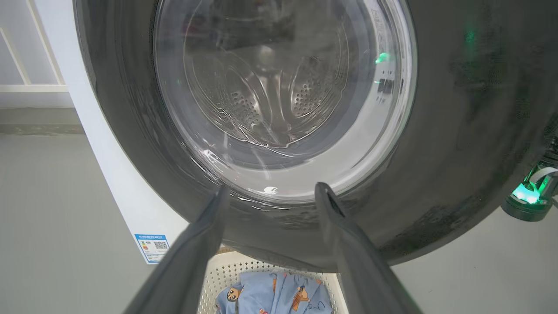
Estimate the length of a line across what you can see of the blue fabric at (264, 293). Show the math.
Actual size ~ 21.3 cm
Opposite edges: (219, 293), (327, 293)
Size in the image = 327 - 219 = 108 px
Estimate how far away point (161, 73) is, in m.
0.299
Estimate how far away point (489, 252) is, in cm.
61.0
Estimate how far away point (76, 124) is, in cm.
103.0
